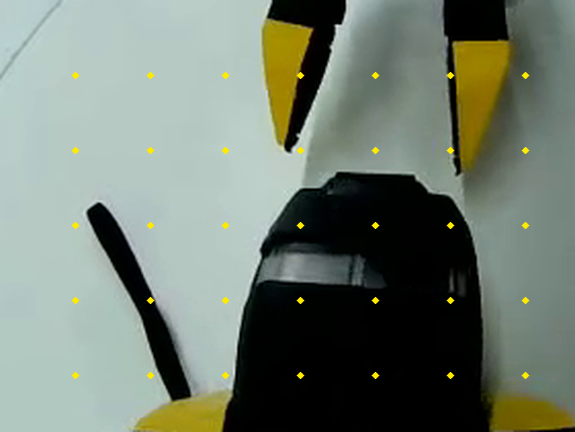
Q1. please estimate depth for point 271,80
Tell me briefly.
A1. 162 mm from the camera.

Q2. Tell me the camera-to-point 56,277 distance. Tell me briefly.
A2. The camera is 189 mm from point 56,277.

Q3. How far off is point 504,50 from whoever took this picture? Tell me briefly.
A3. Point 504,50 sits about 130 mm away.

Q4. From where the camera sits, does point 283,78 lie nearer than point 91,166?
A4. Yes

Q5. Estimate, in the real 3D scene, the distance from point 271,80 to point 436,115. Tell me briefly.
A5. ~83 mm

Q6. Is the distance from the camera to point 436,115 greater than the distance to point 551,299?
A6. Yes

